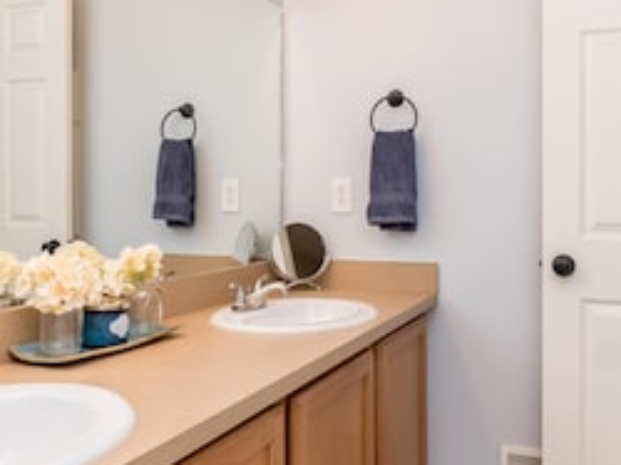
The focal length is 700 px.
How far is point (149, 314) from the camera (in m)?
1.591
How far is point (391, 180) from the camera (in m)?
2.158
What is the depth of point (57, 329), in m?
1.352
